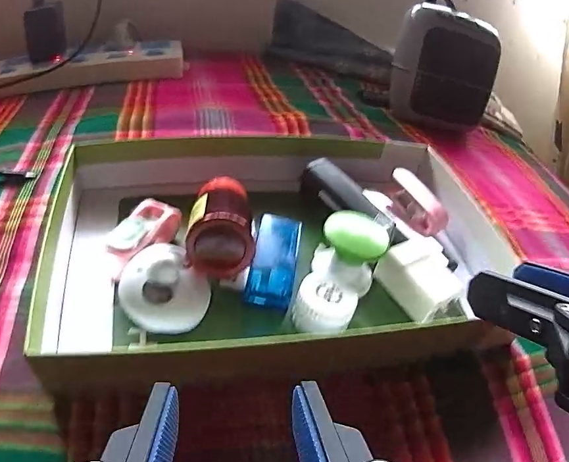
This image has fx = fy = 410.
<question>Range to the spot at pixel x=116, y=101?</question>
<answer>13.7 inches</answer>
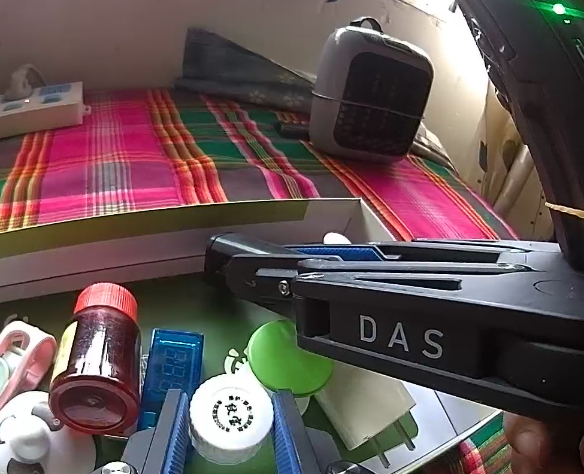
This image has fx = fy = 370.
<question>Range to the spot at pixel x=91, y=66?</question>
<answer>14.4 inches</answer>
